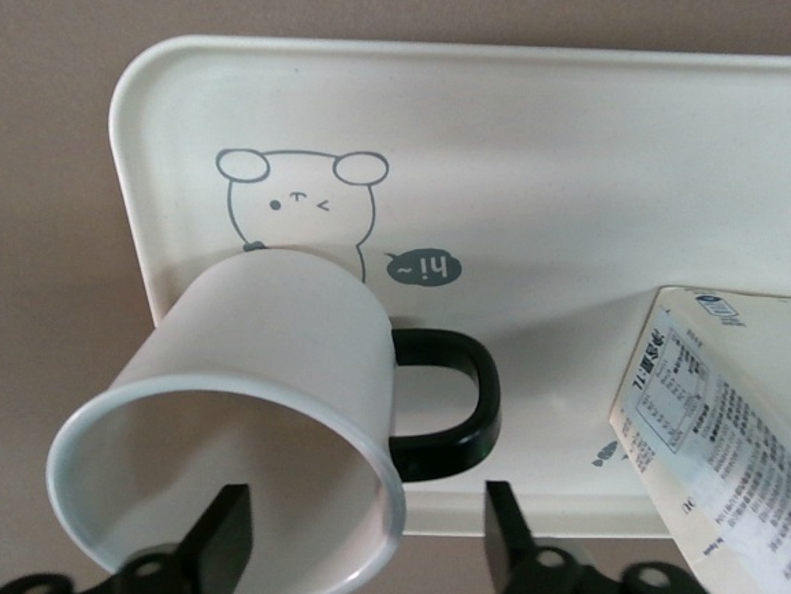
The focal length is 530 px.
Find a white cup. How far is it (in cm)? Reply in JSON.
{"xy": [275, 381], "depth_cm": 12.8}
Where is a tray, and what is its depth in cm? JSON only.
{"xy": [576, 134], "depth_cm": 17.9}
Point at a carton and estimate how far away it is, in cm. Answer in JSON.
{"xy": [741, 422], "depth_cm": 16.5}
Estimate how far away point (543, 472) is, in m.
0.258
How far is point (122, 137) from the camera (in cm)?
17.2
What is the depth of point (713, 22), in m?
0.164
